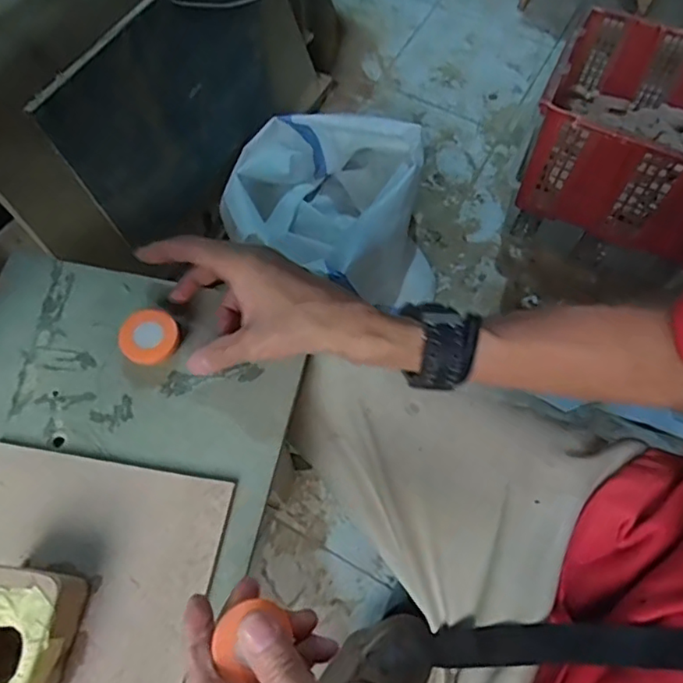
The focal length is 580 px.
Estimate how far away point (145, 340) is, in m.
0.39
